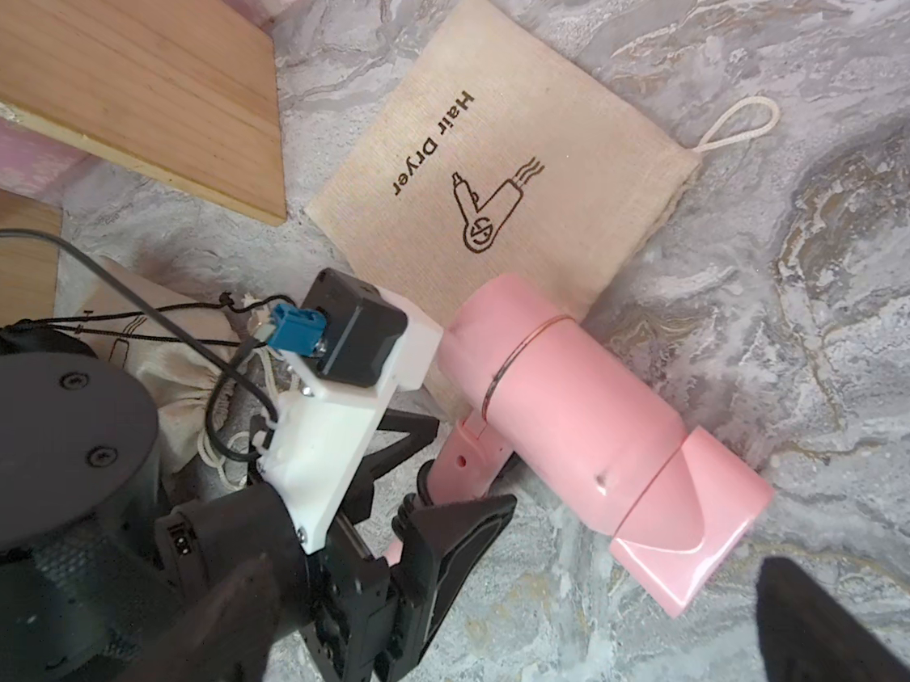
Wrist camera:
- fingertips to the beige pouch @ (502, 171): 11.9 in
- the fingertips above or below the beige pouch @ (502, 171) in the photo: below
